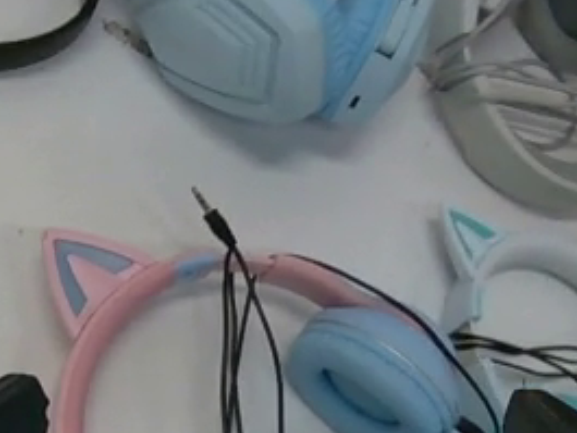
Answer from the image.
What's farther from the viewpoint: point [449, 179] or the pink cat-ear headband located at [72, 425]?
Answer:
It's point [449, 179].
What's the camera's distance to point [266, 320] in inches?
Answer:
17.4 inches or so.
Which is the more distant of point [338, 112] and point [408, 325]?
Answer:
Point [338, 112], by depth.
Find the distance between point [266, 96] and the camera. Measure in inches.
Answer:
It's roughly 17.3 inches from the lens.
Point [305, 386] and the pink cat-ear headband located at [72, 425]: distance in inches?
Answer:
Just about 4.8 inches.
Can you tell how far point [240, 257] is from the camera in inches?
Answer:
I'd say 17.1 inches.
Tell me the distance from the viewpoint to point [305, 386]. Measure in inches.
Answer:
Depth: 16.8 inches.
